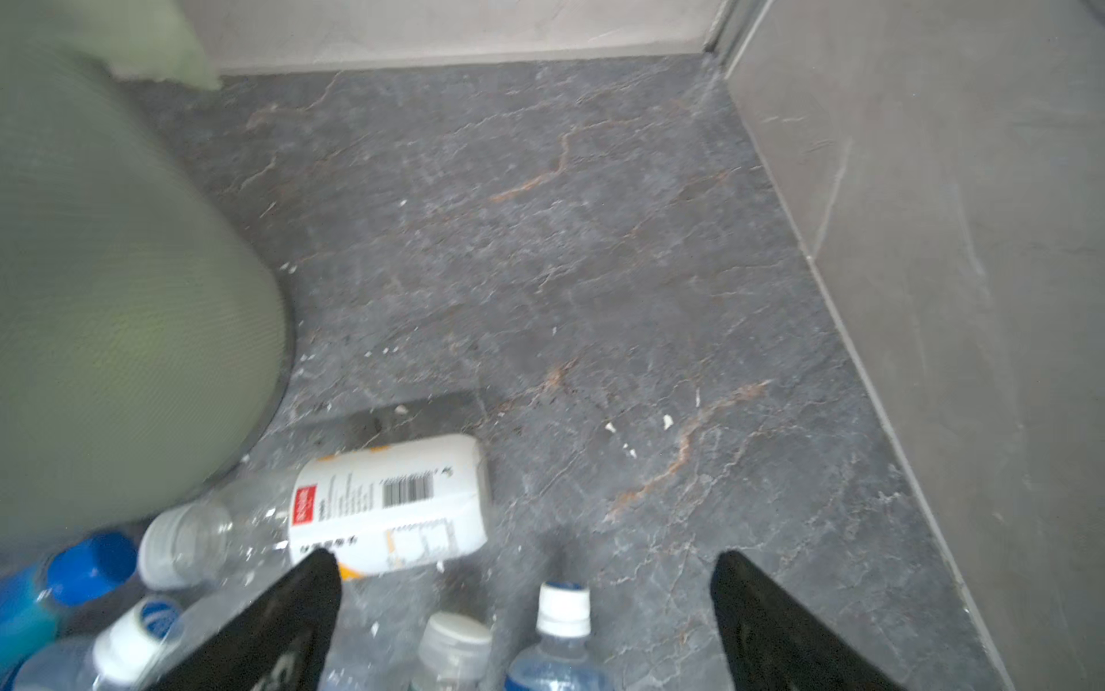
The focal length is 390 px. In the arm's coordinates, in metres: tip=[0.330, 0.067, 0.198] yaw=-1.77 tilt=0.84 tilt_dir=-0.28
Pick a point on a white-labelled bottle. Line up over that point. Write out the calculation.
White-labelled bottle: at (389, 508)
Going straight down, the gripper lands at: (509, 528)
Gap right in the image ≈ -0.067 m
Gap up in the image ≈ 0.011 m
Image right, in the arm's axes = (cos(yaw), sin(yaw)) = (cos(-1.77), sin(-1.77)) = (-0.198, -0.980)
Image up, in the arm's axes = (-sin(yaw), cos(yaw)) = (0.980, -0.198)
Move = gap right * image right + gap up * image up = -0.067 * (-0.198, -0.980) + 0.011 * (0.980, -0.198) = (0.024, 0.063) m
Target = tip + move = (0.330, 0.067) + (0.024, 0.063) = (0.354, 0.130) m
Distance to move = sqrt(0.024^2 + 0.063^2) = 0.067 m
Lined up to begin with (within 0.02 m)? 0.067 >= 0.02, so no
